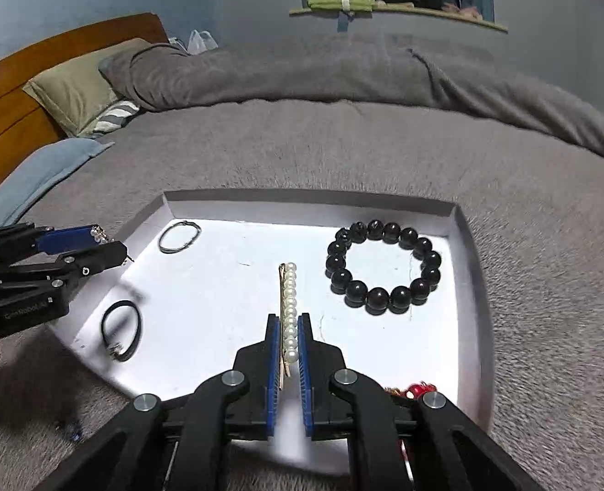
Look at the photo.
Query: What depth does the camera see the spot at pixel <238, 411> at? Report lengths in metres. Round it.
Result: 0.07 m
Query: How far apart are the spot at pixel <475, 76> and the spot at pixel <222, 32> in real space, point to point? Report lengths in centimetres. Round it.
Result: 216 cm
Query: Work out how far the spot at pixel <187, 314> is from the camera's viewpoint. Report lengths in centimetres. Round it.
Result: 19 cm
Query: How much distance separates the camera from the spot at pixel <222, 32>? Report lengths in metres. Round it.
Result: 1.76 m
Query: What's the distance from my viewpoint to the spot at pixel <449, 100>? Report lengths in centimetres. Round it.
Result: 46 cm
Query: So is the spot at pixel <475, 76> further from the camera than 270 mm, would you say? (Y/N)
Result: Y
